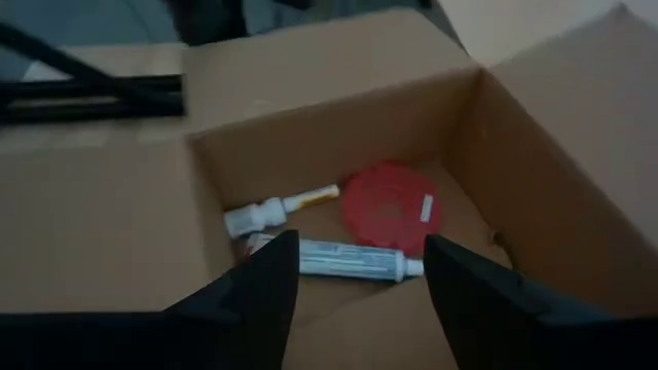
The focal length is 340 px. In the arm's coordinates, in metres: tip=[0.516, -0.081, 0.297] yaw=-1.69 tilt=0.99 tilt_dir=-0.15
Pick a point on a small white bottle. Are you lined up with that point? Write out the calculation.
Small white bottle: at (248, 220)
Spot straight below the gripper: (338, 334)
Error right in the image ≈ -0.097 m
Error up in the image ≈ 0.152 m
Image right, in the arm's axes = (cos(yaw), sin(yaw)) = (cos(-1.69), sin(-1.69)) = (-0.119, -0.993)
Image up, in the arm's axes = (-sin(yaw), cos(yaw)) = (0.993, -0.119)
Move = error right × image right + error up × image up = -0.097 × (-0.119, -0.993) + 0.152 × (0.993, -0.119) = (0.162, 0.078) m
Goal = tip + move = (0.516, -0.081) + (0.162, 0.078) = (0.678, -0.003) m
Length of the move = √(0.162² + 0.078²) = 0.180 m
Lined up (within 0.02 m)? 0.180 ≥ 0.02, so no
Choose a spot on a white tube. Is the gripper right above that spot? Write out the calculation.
White tube: at (330, 258)
Spot straight below the gripper: (338, 334)
Error right in the image ≈ 0.000 m
Error up in the image ≈ 0.105 m
Image right, in the arm's axes = (cos(yaw), sin(yaw)) = (cos(-1.69), sin(-1.69)) = (-0.119, -0.993)
Image up, in the arm's axes = (-sin(yaw), cos(yaw)) = (0.993, -0.119)
Move = error right × image right + error up × image up = 0.000 × (-0.119, -0.993) + 0.105 × (0.993, -0.119) = (0.104, -0.012) m
Goal = tip + move = (0.516, -0.081) + (0.104, -0.012) = (0.620, -0.093) m
Length of the move = √(0.104² + (-0.012)²) = 0.105 m
Lined up (within 0.02 m)? 0.105 ≥ 0.02, so no
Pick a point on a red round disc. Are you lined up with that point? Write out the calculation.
Red round disc: at (389, 201)
Spot straight below the gripper: (338, 334)
Error right in the image ≈ 0.072 m
Error up in the image ≈ 0.180 m
Image right, in the arm's axes = (cos(yaw), sin(yaw)) = (cos(-1.69), sin(-1.69)) = (-0.119, -0.993)
Image up, in the arm's axes = (-sin(yaw), cos(yaw)) = (0.993, -0.119)
Move = error right × image right + error up × image up = 0.072 × (-0.119, -0.993) + 0.180 × (0.993, -0.119) = (0.170, -0.093) m
Goal = tip + move = (0.516, -0.081) + (0.170, -0.093) = (0.686, -0.174) m
Length of the move = √(0.170² + (-0.093)²) = 0.194 m
Lined up (within 0.02 m)? 0.194 ≥ 0.02, so no
